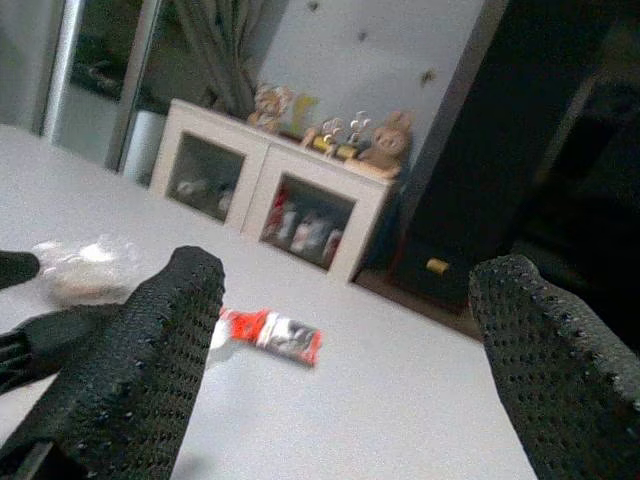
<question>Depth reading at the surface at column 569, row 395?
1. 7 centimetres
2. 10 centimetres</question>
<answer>1.</answer>
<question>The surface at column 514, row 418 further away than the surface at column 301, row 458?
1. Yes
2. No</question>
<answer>2.</answer>
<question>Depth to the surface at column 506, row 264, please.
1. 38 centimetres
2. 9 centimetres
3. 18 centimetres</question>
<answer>2.</answer>
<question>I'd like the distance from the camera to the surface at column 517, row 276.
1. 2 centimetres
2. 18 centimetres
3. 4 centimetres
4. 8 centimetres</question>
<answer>4.</answer>
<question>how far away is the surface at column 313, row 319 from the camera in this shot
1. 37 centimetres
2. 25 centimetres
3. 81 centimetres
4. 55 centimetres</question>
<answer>4.</answer>
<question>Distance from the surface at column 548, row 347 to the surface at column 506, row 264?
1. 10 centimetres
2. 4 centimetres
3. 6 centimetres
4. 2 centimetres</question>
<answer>4.</answer>
